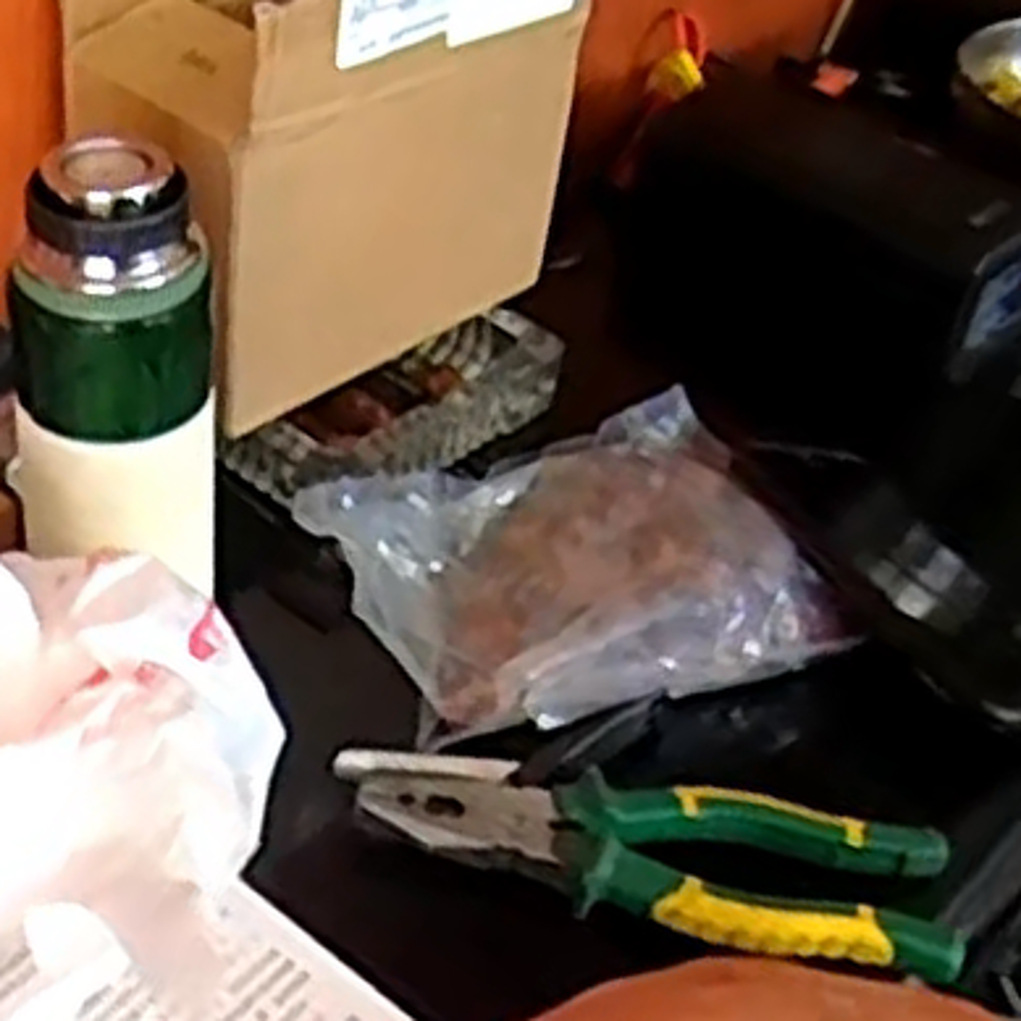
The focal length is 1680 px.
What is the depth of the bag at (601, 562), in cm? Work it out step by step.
Opposite edges: (292, 508), (845, 641)
Physical size across the line of sight ≈ 21.7 cm
Size in pixels = √((845 - 292)² + (641 - 508)²) = 569 px
Distance = focal length × physical size / size in pixels = 1680 × 21.7 / 569 = 64.1 cm
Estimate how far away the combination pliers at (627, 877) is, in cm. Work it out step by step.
Opposite edges: (331, 769), (944, 869)
Physical size across the line of sight ≈ 20.6 cm
Size in pixels = √((944 - 331)² + (869 - 769)²) = 621 px
Distance = focal length × physical size / size in pixels = 1680 × 20.6 / 621 = 55.7 cm
